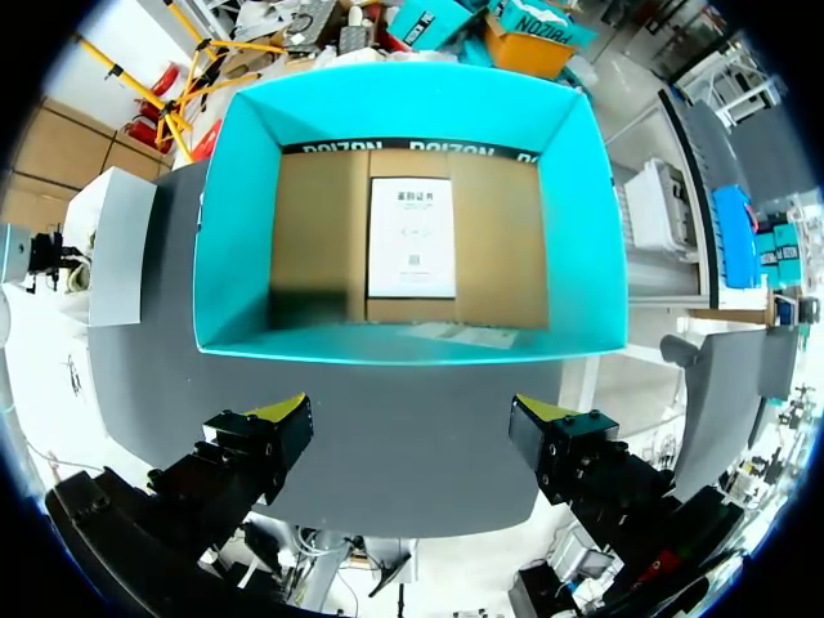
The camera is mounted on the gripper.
in camera coordinates (x right, y down, z forward), what is the position of the white card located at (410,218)? use cm.
Answer: [-0.3, -11.4, 34.4]
Identify the shoebox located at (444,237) and give its position relative to the camera as x, y, z in cm, using the axes x right, y down, z forward.
Answer: [4.3, -8.8, 34.5]
